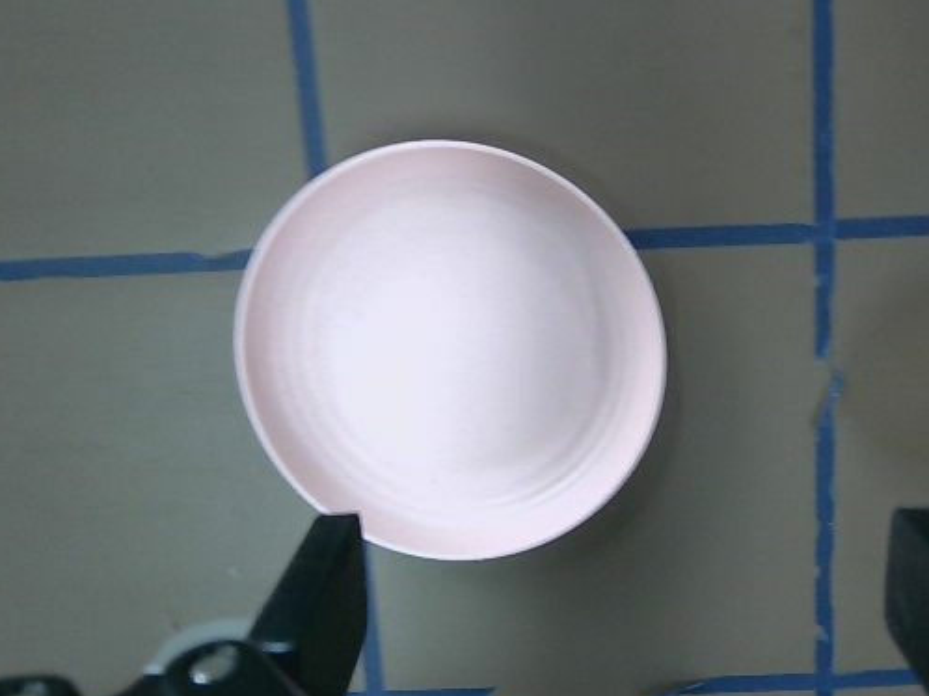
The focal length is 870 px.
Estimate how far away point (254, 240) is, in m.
0.42
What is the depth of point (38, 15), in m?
0.40
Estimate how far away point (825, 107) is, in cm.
40.7
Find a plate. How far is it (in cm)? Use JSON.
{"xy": [453, 332], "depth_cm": 42.1}
